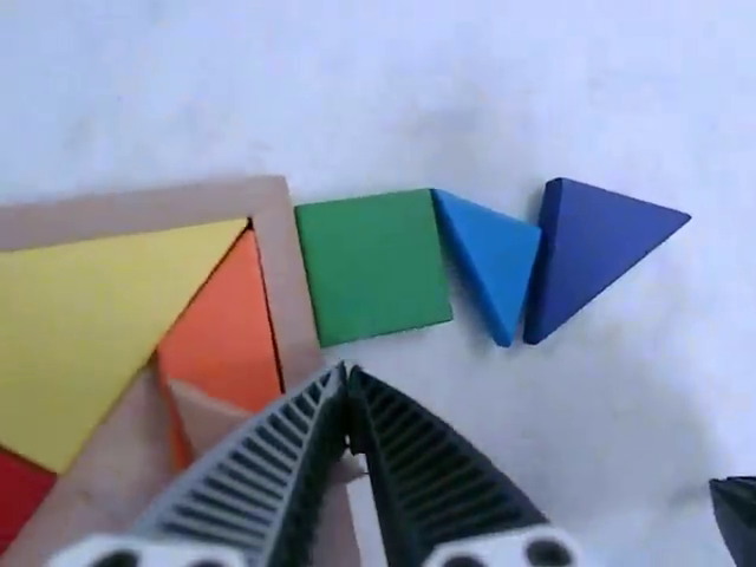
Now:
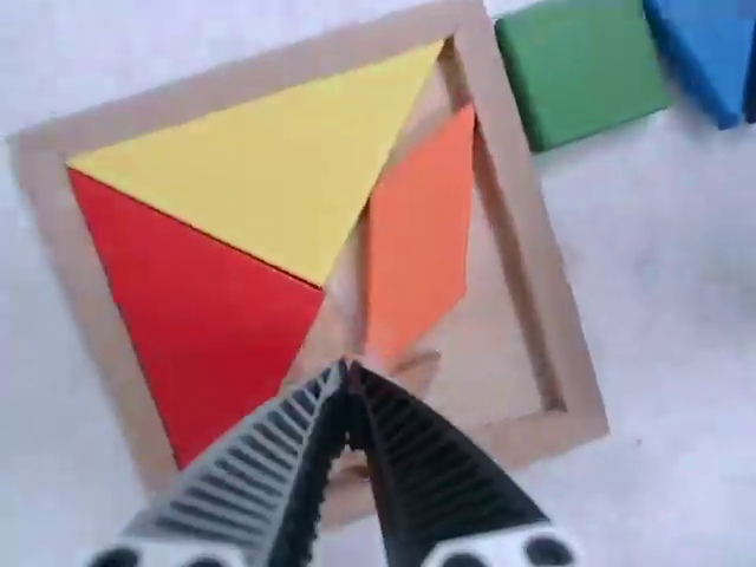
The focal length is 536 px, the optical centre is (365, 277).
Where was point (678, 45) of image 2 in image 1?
[465, 262]
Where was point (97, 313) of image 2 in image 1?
out of view
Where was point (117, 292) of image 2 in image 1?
out of view
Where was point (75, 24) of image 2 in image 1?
out of view
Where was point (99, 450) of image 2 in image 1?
out of view
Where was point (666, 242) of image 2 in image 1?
hidden
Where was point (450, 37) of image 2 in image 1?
[250, 218]
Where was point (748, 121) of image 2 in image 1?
[523, 341]
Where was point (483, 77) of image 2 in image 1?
[278, 261]
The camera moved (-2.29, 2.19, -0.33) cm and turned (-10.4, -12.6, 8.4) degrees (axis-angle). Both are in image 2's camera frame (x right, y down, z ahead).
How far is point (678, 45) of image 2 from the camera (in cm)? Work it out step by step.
Match in image 1: (465, 262)
Lens distortion: small
Corrected for the turn = (465, 262) rotated by (10.4, 12.6, -8.4) degrees = (587, 133)
Parallax in x = 587 - 678 = -91 px
Pixels from centre = 587 - 365 = 222 px
Depth = (focal length * move right - pixels from centre * move ahead) / parallax = (536 * (-2.29) - 222 * (-0.33)) / (-91) = (-1227.44 - (-73.26)) / (-91) = -1154.18 / (-91) = 12.7 cm
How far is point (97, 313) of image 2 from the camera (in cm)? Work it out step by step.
Match in image 1: out of view, so can't triangulate
Depth: about 12.8 cm
